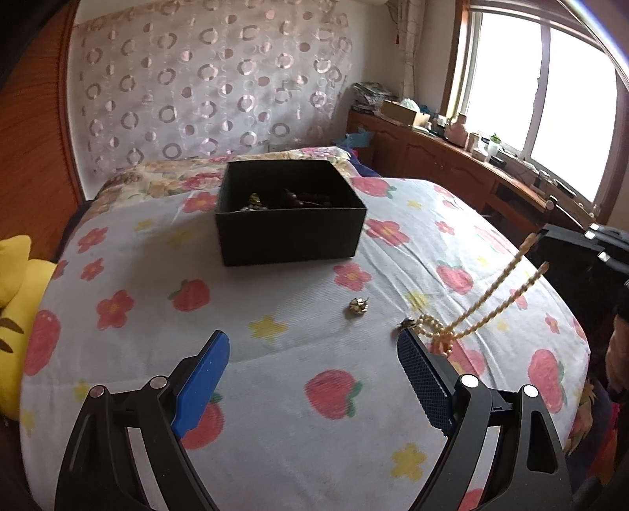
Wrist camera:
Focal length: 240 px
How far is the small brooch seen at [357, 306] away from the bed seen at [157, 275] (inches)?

About 7.2 inches.

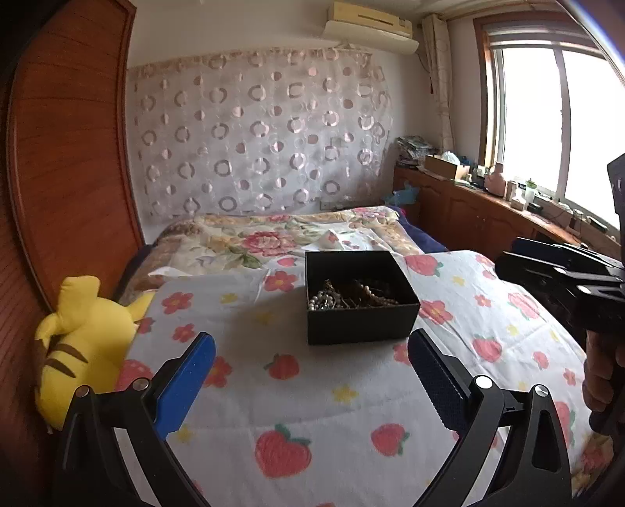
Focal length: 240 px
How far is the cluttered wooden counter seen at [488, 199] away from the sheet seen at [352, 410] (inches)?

About 61.3 inches.

